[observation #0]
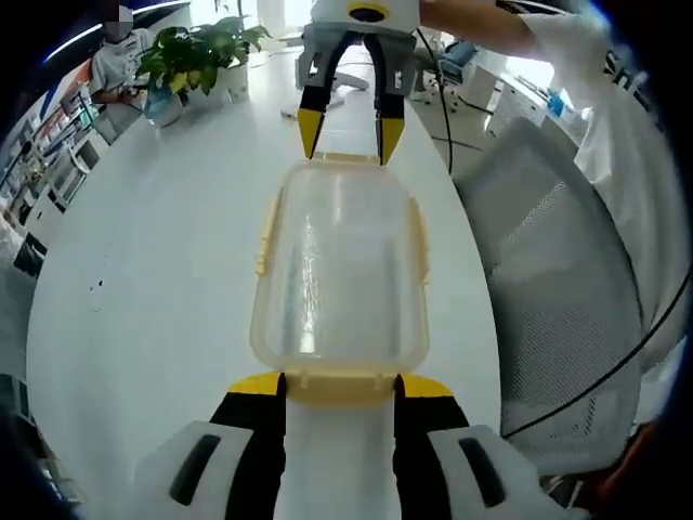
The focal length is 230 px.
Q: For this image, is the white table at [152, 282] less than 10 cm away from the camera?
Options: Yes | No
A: No
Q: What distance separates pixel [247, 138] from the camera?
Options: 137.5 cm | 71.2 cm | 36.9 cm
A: 36.9 cm
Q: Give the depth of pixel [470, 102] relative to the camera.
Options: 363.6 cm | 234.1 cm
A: 234.1 cm
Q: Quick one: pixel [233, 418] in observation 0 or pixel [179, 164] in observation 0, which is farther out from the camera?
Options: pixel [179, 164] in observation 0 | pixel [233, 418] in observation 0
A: pixel [179, 164] in observation 0
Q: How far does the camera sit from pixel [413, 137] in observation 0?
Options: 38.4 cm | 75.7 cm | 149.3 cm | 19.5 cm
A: 38.4 cm
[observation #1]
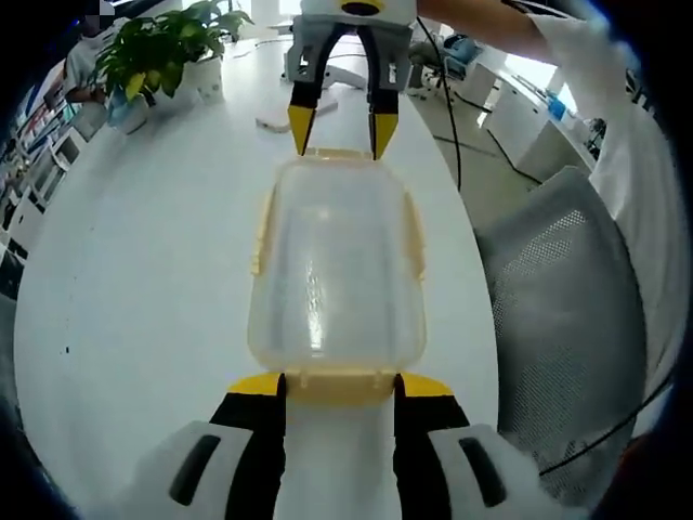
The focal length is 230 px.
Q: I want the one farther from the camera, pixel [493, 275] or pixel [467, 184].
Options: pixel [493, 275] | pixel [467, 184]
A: pixel [467, 184]
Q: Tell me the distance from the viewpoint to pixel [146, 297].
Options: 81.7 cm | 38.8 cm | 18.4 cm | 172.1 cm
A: 18.4 cm
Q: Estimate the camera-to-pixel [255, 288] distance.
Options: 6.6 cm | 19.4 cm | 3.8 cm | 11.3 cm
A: 19.4 cm
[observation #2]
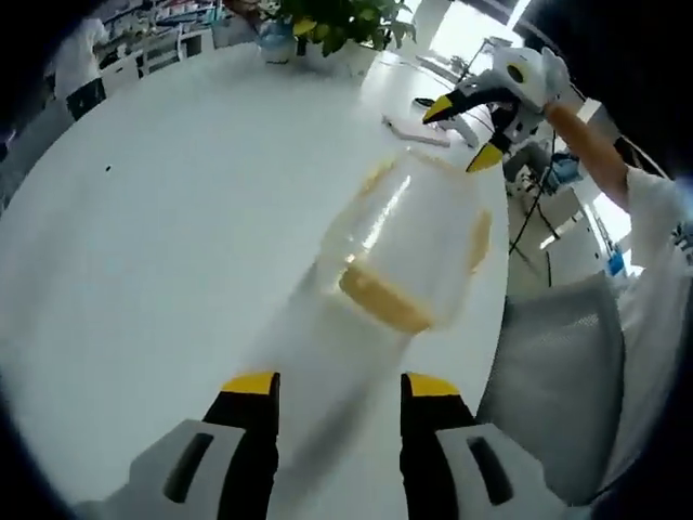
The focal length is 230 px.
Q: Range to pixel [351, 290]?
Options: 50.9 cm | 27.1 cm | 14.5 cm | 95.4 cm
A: 14.5 cm
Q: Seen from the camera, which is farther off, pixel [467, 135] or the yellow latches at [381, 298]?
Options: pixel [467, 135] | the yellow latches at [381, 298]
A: pixel [467, 135]
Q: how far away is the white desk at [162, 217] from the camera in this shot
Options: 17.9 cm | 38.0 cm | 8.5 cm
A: 17.9 cm
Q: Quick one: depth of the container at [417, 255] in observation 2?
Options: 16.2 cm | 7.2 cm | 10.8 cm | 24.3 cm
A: 24.3 cm
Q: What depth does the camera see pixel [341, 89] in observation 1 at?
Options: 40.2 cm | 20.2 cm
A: 40.2 cm
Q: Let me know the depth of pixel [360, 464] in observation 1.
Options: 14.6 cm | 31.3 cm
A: 14.6 cm
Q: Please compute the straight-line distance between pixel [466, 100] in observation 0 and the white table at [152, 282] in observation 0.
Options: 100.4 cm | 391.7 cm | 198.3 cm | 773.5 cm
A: 391.7 cm
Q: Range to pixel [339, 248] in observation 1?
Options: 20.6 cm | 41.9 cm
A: 20.6 cm
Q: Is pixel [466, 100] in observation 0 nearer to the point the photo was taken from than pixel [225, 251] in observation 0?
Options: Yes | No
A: No
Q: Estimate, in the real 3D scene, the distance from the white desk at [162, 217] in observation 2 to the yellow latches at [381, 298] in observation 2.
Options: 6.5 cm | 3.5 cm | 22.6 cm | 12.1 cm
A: 22.6 cm
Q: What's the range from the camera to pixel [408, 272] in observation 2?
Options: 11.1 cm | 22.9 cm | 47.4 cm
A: 22.9 cm
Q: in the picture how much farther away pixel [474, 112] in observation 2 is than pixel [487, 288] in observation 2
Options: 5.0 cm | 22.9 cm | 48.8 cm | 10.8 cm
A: 48.8 cm
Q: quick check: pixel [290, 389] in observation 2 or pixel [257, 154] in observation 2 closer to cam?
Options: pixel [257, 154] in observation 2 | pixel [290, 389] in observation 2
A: pixel [290, 389] in observation 2
